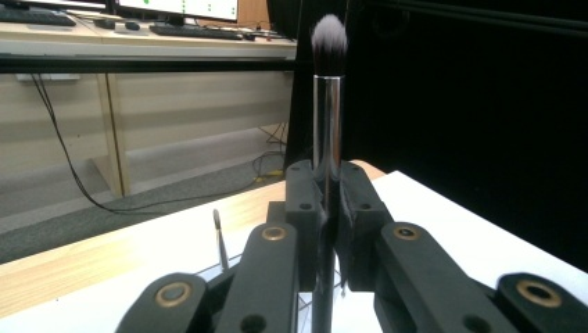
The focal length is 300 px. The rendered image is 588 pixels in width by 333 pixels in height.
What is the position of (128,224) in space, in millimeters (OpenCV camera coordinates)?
(-742, 257, 1334)

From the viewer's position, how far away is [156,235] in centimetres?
41.3

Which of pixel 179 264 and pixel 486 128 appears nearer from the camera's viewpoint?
pixel 179 264

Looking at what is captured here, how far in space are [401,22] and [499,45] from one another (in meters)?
0.38

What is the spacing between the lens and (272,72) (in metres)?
1.72

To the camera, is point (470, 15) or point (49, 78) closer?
point (470, 15)

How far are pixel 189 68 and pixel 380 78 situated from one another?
779mm

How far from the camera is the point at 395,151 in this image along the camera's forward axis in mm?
1290

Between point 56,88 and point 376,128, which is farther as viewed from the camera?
point 376,128

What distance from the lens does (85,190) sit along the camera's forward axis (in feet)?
4.45

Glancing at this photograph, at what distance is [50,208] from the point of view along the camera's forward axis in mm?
1304

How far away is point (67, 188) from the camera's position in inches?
54.12

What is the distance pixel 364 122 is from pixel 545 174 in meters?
0.70

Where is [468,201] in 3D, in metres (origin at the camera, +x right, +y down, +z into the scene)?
(0.632, 0.129, 1.091)

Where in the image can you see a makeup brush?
[327, 104]

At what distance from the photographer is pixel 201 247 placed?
0.38 metres

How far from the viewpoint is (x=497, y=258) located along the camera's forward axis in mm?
450

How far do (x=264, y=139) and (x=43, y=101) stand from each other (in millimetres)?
1310
